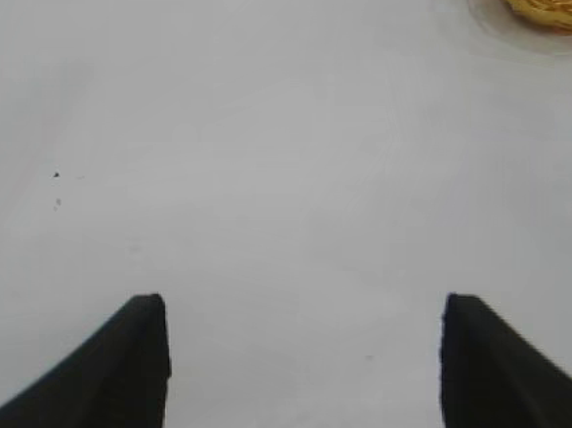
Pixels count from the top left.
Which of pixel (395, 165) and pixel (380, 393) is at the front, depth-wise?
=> pixel (380, 393)
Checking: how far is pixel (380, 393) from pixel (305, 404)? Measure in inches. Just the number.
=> 1.4
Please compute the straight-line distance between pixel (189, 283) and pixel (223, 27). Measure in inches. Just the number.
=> 8.2
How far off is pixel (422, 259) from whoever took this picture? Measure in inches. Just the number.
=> 14.8
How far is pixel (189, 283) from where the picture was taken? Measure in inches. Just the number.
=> 14.9
